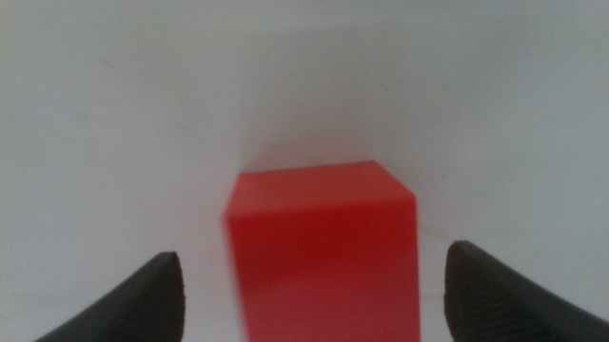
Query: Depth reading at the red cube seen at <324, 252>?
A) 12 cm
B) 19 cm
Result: A
